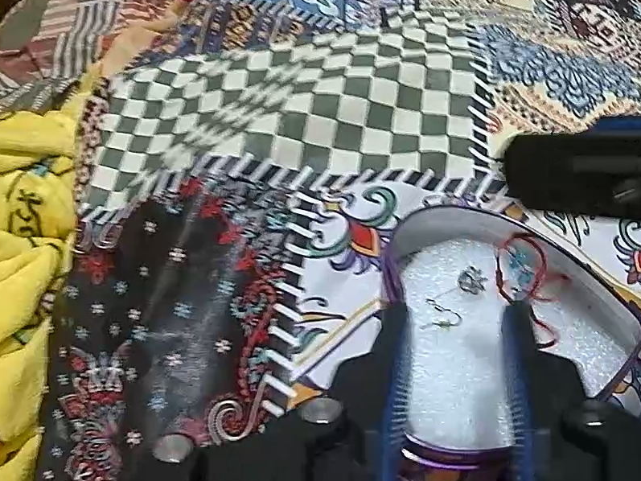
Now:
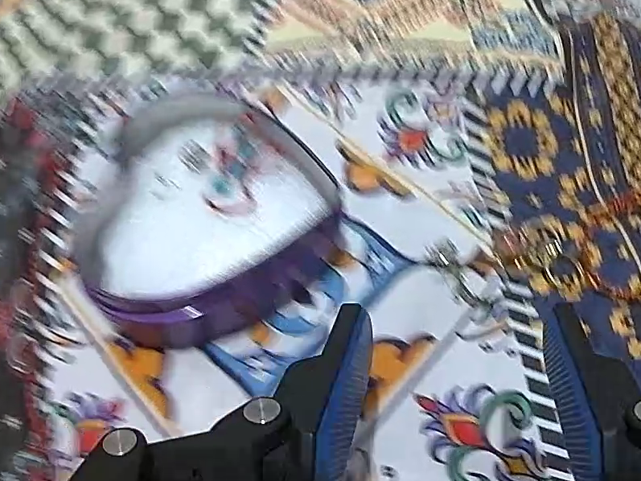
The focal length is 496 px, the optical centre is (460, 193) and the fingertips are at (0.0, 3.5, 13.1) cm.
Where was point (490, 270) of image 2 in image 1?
out of view
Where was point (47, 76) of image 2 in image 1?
[230, 158]
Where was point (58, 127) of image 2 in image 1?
[260, 225]
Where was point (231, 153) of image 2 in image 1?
[506, 280]
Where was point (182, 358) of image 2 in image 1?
out of view
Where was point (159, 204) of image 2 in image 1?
[449, 338]
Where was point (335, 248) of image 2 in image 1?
[619, 379]
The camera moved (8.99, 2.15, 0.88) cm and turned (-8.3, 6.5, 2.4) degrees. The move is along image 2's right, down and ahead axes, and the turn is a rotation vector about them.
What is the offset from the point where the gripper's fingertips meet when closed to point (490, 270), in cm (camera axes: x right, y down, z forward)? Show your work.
In image 1: out of view, so can't triangulate
Depth ≈ 20.6 cm
Right of the camera = (x − centre x) × depth / focal length = (490 − 460) × 20.6 / 496 = 1.2 cm
Down from the camera = (y − centre y) × depth / focal length = (270 − 193) × 20.6 / 496 = 3.2 cm
Offset = (right, down, depth) − fingertips = (1.2, 3.2, 20.6) − (0.0, 3.5, 13.1) = (1.2, -0.3, 7.5) cm
Between the fingers? no
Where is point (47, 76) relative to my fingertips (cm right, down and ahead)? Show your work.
In image 1: (230, 158)
Lens distortion: too large to triangulate
Depth ≈ 18.8 cm
Right of the camera ≈ -21.9 cm
Down from the camera ≈ -6.2 cm
Offset = (right, down, depth) − fingertips = (-21.9, -6.2, 18.8) − (0.0, 3.5, 13.1) = (-21.9, -9.7, 5.7) cm
Between the fingers? no
